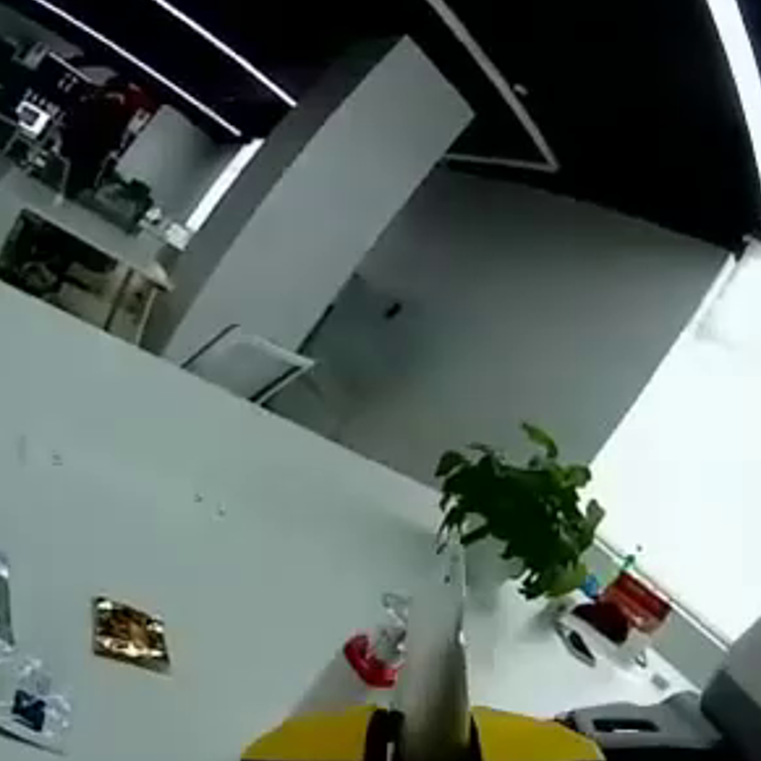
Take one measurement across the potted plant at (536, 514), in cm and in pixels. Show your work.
True size ≈ 35.0 cm
Endpoints: (447, 453), (587, 550)
Size in the image = √((587 − 447)² + (550 − 453)²) = 170 px
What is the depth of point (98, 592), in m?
0.39
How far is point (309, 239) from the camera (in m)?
2.86
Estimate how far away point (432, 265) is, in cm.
369.5
